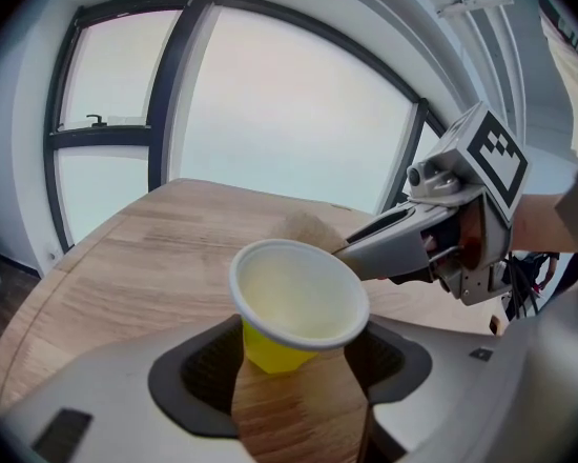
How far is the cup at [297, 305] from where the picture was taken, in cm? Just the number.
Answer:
7
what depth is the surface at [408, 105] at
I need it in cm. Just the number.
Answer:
90
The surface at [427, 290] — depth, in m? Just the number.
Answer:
0.23
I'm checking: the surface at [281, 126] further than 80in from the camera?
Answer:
Nope.
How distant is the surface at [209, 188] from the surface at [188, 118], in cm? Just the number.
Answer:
56
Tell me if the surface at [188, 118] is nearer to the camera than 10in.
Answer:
Nope.
